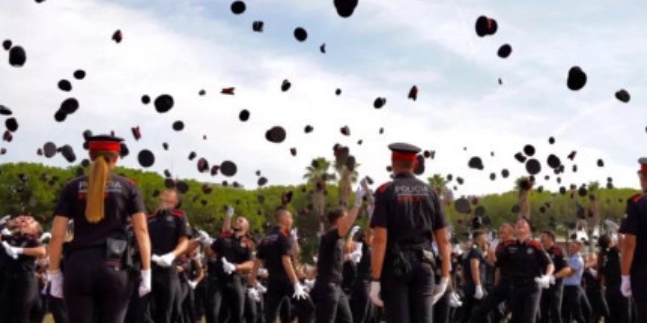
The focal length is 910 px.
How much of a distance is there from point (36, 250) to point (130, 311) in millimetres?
1293

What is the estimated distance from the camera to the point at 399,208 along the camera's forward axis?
7.31 m

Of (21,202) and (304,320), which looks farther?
(21,202)

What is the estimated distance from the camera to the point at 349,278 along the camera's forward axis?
1640cm

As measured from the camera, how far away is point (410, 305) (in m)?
7.30

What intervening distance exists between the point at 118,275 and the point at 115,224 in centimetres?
36

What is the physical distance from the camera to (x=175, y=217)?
1078 cm

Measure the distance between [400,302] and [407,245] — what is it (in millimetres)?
453

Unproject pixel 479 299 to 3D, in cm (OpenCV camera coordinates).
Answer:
(257, 228, 1493)

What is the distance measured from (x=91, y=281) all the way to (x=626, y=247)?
4475 mm

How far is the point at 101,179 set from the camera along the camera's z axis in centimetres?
645

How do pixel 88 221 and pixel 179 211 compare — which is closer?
pixel 88 221

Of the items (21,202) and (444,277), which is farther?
(21,202)

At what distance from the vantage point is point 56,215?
6.52 m

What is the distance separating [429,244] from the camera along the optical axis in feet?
24.3

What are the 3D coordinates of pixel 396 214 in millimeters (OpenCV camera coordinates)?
(587, 423, 7304)

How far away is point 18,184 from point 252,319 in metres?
53.7

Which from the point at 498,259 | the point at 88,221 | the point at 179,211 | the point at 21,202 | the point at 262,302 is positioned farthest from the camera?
the point at 21,202

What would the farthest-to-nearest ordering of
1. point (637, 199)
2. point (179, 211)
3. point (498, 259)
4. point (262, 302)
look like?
point (262, 302), point (498, 259), point (179, 211), point (637, 199)

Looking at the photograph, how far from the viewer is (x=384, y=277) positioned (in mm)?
7260

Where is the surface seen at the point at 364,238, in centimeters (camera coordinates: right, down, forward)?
(70, 129, 1528)

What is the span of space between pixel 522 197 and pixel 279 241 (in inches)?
1115

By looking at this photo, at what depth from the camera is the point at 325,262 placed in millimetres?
11901
